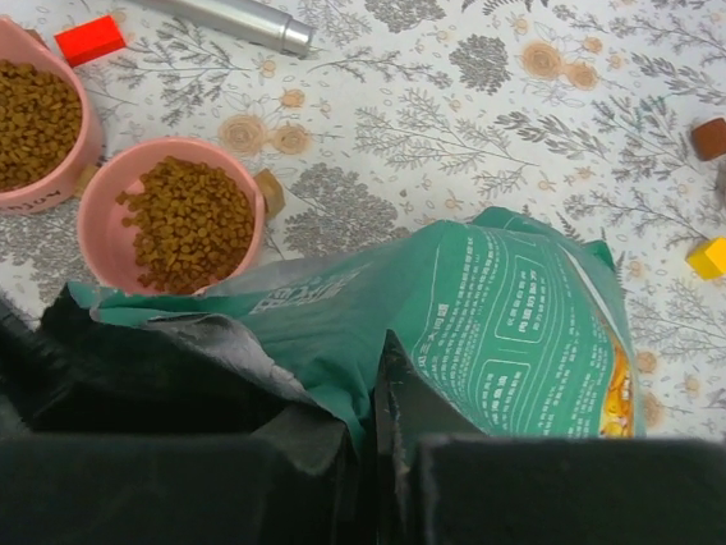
Which has the lower depth value, the cat-eared bowl seen at <22, 197> or the spot at pixel <335, 134>?
(A) the cat-eared bowl seen at <22, 197> (B) the spot at pixel <335, 134>
Answer: (A) the cat-eared bowl seen at <22, 197>
Distance, the spot at pixel <270, 31> to the cat-eared bowl seen at <22, 197>?
(A) 0.13 m (B) 0.24 m (C) 0.07 m
Answer: (B) 0.24 m
What distance separates the round bowl seen at <104, 224> from the camera?
(A) 0.10 m (B) 0.20 m (C) 0.05 m (D) 0.41 m
Answer: (D) 0.41 m
Calculate the distance from the spot at pixel <22, 333> to the round bowl seen at <104, 224>.
(A) 0.33 m (B) 0.15 m
Answer: (A) 0.33 m
